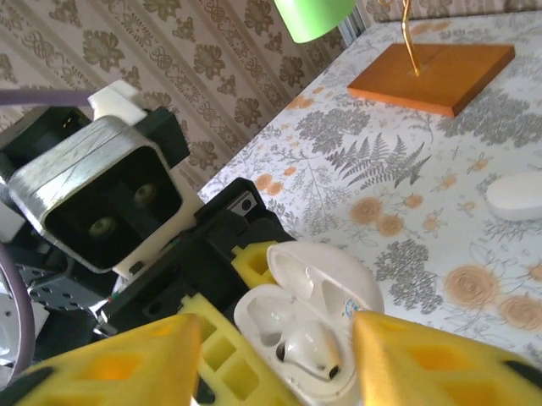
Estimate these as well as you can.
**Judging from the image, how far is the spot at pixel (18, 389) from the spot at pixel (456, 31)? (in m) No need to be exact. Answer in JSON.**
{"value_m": 0.67}

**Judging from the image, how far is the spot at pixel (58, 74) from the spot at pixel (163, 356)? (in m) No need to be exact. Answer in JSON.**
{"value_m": 0.66}

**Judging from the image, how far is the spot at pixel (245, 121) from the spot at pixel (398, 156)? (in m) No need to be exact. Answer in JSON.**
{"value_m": 0.42}

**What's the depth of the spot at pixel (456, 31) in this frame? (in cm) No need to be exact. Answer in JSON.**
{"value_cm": 54}

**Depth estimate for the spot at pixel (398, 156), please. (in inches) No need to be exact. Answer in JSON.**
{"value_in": 17}

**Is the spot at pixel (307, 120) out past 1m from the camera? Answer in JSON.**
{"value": false}

